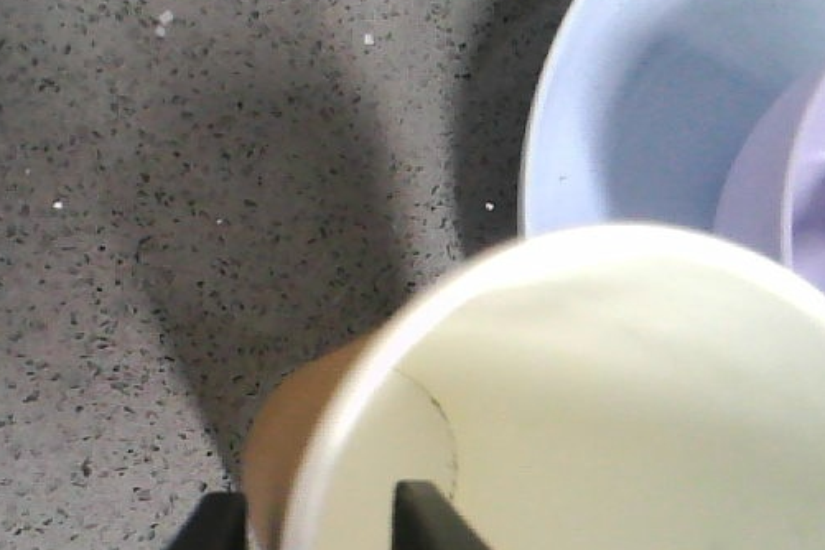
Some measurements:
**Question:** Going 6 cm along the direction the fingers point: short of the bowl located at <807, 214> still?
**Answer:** yes

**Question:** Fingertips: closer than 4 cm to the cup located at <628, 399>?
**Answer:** no

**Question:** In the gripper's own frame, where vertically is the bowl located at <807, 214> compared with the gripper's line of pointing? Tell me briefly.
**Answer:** It's 1.4 cm up.

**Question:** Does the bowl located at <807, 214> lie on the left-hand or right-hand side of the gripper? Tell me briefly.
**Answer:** Right, judging by the image.

